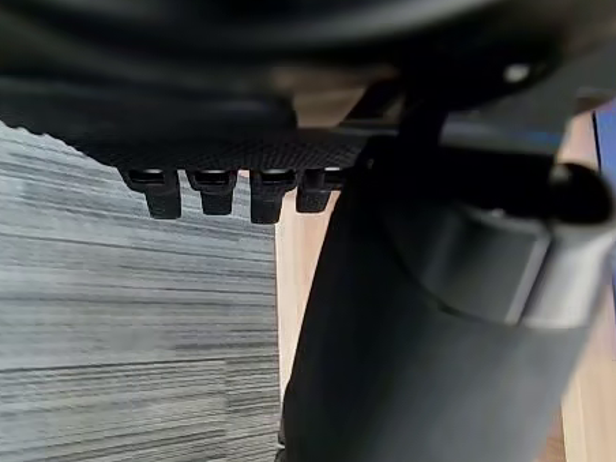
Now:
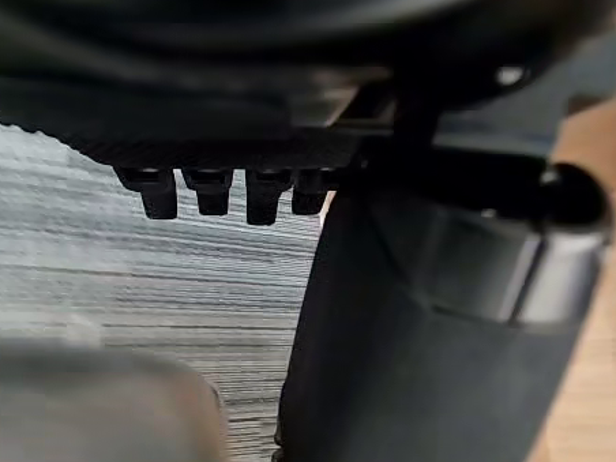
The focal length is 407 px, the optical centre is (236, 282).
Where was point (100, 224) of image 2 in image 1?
[107, 205]
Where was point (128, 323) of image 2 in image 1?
[130, 285]
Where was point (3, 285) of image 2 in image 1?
[35, 253]
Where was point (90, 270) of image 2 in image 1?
[101, 243]
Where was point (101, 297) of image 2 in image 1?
[109, 265]
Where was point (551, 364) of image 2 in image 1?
on the gripper
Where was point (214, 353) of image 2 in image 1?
[193, 310]
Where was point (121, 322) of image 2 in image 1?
[125, 284]
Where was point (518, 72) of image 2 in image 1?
on the gripper
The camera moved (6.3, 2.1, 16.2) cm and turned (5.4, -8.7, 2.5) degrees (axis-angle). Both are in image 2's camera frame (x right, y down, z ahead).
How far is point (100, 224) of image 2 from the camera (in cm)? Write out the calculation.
Match in image 1: (107, 205)
Lens distortion: small
Without the rotation = (107, 205) rotated by (-5.4, 8.7, -2.5) degrees = (171, 250)
Parallax in x = 171 - 100 = 71 px
Pixels from centre = 171 - 236 = -65 px
Depth = (focal length · move right - pixels from centre · move ahead) / parallax = (407 · 6.3 - (-65) · 16.2) / 71 = (2564.1 - (-1053)) / 71 = 3617.1 / 71 = 50.9 cm
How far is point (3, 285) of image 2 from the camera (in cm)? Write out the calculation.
Match in image 1: (35, 253)
Lens distortion: small
Without the rotation = (35, 253) rotated by (-5.4, 8.7, -2.5) degrees = (107, 299)
Parallax in x = 107 - 3 = 104 px
Pixels from centre = 107 - 236 = -129 px
Depth = (focal length · move right - pixels from centre · move ahead) / parallax = (407 · 6.3 - (-129) · 16.2) / 104 = (2564.1 - (-2089.8)) / 104 = 4653.9 / 104 = 44.7 cm
